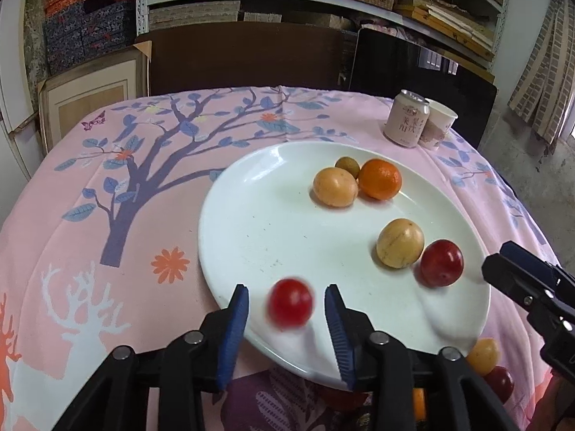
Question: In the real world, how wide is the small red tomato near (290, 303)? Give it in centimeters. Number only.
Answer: 2.7

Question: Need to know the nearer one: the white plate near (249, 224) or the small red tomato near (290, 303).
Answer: small red tomato

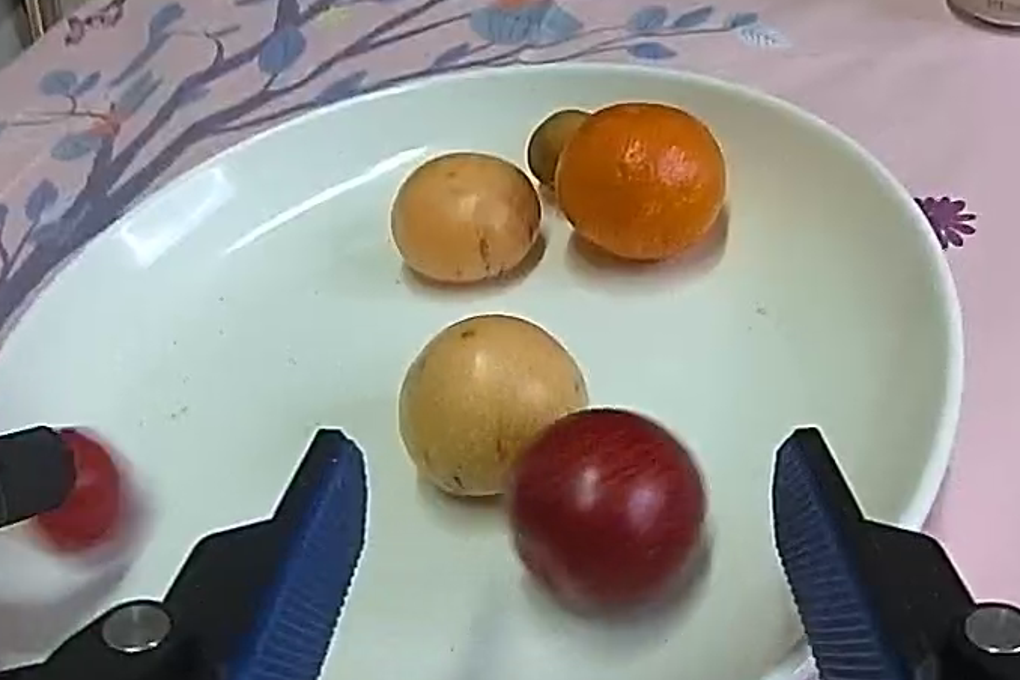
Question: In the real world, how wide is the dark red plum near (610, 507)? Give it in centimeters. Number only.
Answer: 3.7

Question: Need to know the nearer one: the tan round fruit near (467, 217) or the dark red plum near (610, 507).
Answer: dark red plum

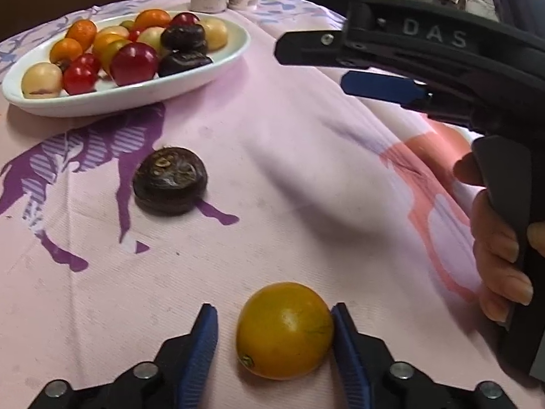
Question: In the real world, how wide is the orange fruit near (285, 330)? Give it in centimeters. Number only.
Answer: 3.7

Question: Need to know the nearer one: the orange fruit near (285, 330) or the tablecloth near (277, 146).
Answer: orange fruit

